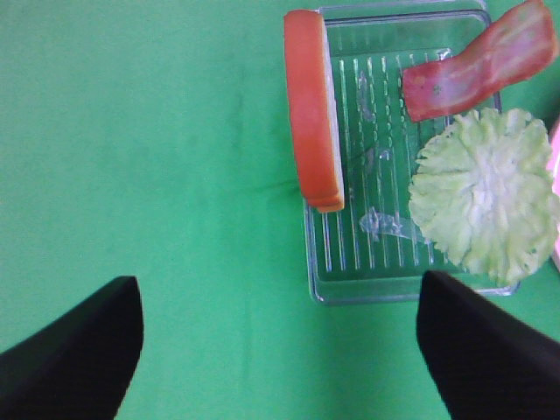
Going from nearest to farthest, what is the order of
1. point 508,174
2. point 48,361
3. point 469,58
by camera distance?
point 48,361 < point 508,174 < point 469,58

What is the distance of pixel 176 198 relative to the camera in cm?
33.2

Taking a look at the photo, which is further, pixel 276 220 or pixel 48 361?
pixel 276 220

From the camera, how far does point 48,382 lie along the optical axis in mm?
74

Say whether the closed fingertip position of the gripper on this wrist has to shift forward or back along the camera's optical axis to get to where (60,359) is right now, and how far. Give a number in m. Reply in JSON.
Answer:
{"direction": "back", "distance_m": 0.042}

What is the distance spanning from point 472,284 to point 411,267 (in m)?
0.043

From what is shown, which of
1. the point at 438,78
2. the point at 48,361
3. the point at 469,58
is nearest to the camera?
the point at 48,361

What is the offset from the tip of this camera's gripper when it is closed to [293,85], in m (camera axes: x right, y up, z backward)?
(0.007, 0.082, -0.083)

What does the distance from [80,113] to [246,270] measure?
0.579 feet

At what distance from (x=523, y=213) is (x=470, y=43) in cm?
12.7

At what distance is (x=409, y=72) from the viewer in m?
0.334

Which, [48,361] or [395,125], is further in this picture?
[395,125]

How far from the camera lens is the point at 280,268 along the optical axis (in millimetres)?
328

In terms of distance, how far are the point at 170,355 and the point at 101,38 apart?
24.9 centimetres

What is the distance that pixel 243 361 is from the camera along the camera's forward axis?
324mm

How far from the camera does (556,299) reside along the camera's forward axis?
0.326 m

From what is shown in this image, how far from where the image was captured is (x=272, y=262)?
1.077 ft

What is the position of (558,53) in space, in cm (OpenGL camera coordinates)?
(15.9, 7.8, -24.7)

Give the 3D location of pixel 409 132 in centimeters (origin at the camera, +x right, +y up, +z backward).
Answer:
(10.1, 4.5, -33.4)

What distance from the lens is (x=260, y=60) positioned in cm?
33.9

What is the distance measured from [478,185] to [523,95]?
89 millimetres

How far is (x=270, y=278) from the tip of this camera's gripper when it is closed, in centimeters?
21.0

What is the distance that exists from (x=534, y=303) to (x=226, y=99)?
27.9 centimetres

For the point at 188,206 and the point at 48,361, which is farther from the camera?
the point at 188,206

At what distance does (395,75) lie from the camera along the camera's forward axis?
1.108 feet

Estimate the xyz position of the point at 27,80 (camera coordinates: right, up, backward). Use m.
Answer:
(-0.195, 0.086, -0.339)

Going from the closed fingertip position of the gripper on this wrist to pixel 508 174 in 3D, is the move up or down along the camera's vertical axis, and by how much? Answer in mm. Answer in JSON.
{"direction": "up", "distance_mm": 42}
